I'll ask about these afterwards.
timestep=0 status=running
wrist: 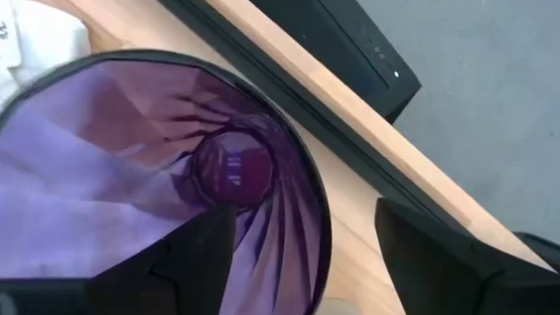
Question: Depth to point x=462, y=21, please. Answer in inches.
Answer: 41.8 in

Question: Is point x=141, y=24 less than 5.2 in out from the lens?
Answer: no

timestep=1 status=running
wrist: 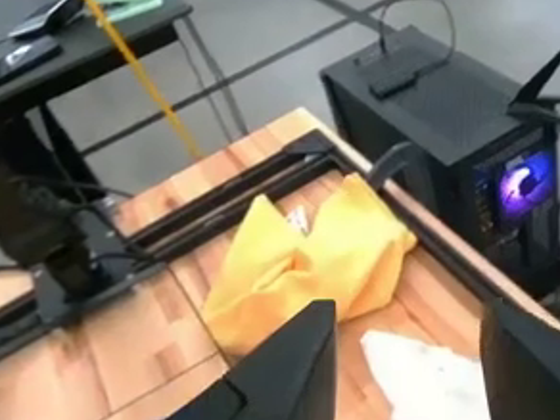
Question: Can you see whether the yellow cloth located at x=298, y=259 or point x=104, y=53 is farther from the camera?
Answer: point x=104, y=53

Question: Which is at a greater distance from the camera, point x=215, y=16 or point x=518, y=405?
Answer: point x=215, y=16

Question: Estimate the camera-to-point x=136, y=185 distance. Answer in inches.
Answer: 106.3 in

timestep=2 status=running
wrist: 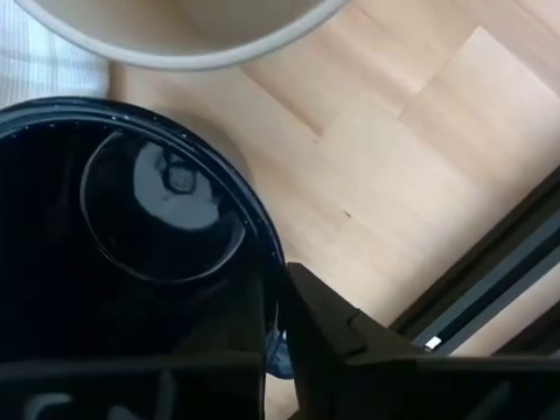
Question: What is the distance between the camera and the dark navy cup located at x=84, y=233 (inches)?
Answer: 5.6 in

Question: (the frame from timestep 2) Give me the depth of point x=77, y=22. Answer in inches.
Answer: 2.4 in

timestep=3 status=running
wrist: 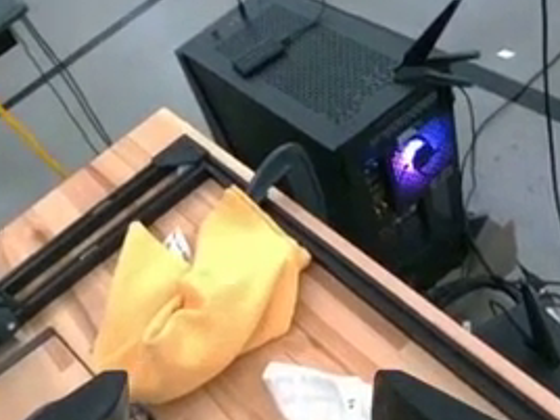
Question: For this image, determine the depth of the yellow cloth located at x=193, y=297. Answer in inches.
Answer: 26.3 in

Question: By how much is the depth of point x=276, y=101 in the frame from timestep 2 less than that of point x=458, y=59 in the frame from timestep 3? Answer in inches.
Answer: 40.2 in

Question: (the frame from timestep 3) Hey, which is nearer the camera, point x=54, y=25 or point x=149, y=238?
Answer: point x=149, y=238

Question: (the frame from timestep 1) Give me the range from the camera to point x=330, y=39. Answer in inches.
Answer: 125.4 in

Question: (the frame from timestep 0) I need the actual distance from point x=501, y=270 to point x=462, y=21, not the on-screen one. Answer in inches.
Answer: 48.8 in

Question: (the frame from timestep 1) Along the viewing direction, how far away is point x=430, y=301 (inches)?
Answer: 26.0 in

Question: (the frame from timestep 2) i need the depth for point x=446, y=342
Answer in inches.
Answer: 7.3 in

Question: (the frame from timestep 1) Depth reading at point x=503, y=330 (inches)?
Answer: 3.5 in

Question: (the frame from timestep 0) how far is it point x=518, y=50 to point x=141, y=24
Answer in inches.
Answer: 49.4 in

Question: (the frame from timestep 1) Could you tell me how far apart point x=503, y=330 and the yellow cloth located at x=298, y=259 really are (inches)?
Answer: 23.0 in

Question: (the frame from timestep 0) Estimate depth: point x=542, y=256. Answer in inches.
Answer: 9.6 in

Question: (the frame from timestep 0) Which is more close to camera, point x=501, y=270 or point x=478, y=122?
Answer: point x=501, y=270

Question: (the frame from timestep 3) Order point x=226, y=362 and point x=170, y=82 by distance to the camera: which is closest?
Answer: point x=226, y=362

